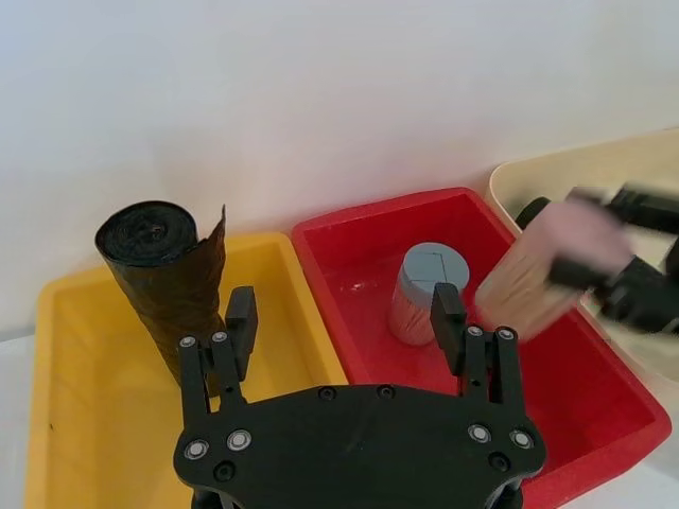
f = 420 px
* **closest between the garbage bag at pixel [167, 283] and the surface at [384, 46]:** The garbage bag at pixel [167, 283].
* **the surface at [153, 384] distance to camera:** 0.33 m.
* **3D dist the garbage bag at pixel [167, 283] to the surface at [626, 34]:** 0.43 m.
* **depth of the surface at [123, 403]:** 0.32 m.
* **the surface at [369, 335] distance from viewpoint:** 0.37 m.
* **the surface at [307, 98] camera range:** 0.29 m.
